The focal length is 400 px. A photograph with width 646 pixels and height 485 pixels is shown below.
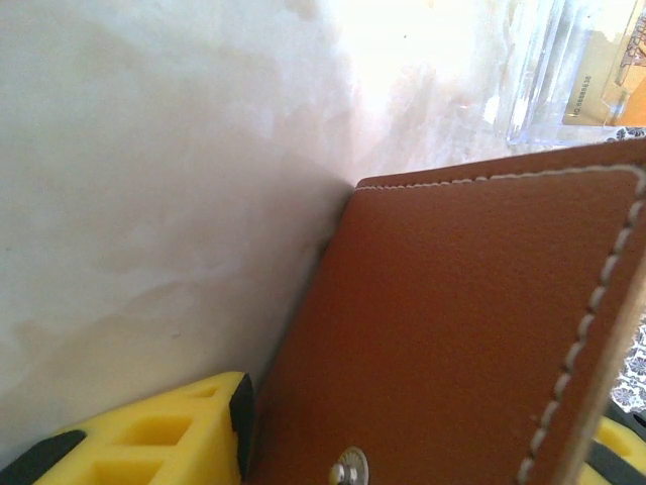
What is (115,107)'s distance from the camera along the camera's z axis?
5.5 cm

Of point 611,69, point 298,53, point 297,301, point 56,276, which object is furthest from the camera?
point 611,69

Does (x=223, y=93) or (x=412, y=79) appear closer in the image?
(x=223, y=93)

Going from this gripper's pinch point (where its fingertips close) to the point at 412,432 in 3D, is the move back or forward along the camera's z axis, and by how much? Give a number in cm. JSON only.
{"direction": "back", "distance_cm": 3.6}

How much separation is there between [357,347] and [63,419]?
0.051 metres

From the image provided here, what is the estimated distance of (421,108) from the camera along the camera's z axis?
5.22 inches

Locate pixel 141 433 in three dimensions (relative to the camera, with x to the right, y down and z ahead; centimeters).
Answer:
(-3.1, 3.3, 7.0)

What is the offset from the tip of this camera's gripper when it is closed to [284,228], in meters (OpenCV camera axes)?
(-0.008, -0.038, 0.001)

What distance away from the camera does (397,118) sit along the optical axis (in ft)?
0.398

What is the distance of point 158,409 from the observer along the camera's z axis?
7.1 cm

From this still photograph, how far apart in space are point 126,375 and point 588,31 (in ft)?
0.955

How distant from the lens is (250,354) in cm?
10.1

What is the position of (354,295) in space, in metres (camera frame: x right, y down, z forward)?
(0.008, 0.010, 0.083)

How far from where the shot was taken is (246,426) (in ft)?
0.290

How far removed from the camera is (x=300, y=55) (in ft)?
0.262

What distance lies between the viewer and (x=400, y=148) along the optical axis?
5.11 inches

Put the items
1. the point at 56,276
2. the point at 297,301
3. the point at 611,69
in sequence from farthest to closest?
the point at 611,69 > the point at 297,301 > the point at 56,276

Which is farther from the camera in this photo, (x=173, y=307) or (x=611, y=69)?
(x=611, y=69)

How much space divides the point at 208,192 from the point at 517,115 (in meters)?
0.228

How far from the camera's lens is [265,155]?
0.081 m

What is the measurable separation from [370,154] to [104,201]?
7.7 centimetres

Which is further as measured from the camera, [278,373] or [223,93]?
[278,373]

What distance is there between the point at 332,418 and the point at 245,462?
29mm

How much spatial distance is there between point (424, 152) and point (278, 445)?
4.34 inches

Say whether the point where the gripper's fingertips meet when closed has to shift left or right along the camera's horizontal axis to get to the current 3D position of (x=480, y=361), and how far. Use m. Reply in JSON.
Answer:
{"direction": "right", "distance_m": 0.021}

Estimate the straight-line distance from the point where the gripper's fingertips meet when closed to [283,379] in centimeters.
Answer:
0.9

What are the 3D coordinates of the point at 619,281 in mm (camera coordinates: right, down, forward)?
(31, 4, 40)
